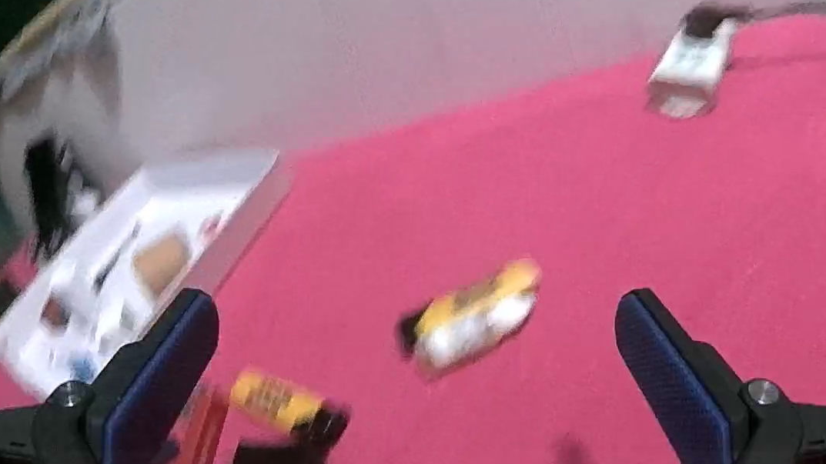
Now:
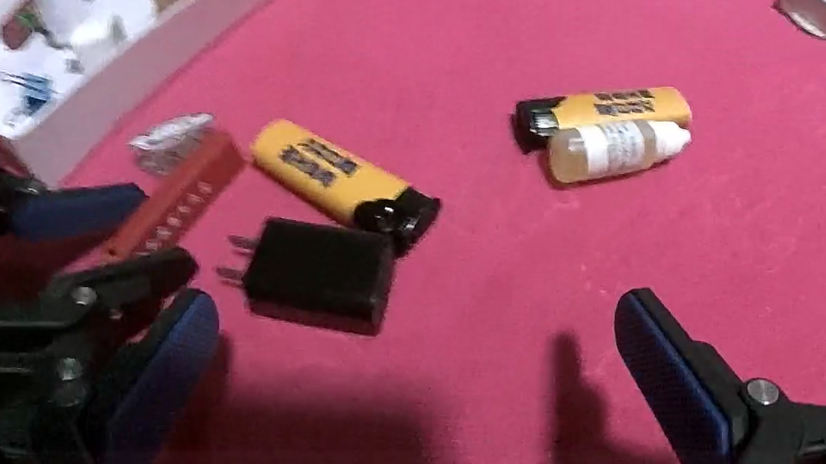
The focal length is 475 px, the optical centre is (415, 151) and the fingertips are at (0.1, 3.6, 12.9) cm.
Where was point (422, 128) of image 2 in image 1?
[337, 349]
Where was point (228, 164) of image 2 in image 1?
[221, 408]
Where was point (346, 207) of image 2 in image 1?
[287, 425]
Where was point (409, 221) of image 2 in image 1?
[325, 427]
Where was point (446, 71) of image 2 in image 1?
[353, 298]
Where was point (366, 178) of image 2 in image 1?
[297, 402]
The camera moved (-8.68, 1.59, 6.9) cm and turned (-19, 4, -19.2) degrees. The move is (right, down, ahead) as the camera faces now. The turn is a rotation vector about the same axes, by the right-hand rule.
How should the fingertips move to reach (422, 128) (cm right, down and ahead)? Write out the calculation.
In image 1: (337, 349)
Lens distortion: too large to triangulate
Depth ≈ 20.2 cm
Right of the camera = (x − centre x) × depth / focal length = (422 − 415) × 20.2 / 475 = 0.3 cm
Down from the camera = (y − centre y) × depth / focal length = (128 − 151) × 20.2 / 475 = -1.0 cm
Offset = (right, down, depth) − fingertips = (0.3, -1.0, 20.2) − (0.1, 3.6, 12.9) = (0.2, -4.6, 7.3) cm
If I closed now, would that point be between the fingertips? no
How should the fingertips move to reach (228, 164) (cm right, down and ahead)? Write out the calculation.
In image 1: (221, 408)
Lens distortion: too large to triangulate
Depth ≈ 18.2 cm
Right of the camera ≈ -7.6 cm
Down from the camera ≈ 0.5 cm
Offset = (right, down, depth) − fingertips = (-7.6, 0.5, 18.2) − (0.1, 3.6, 12.9) = (-7.7, -3.1, 5.3) cm
If I closed now, would that point be between the fingertips? no
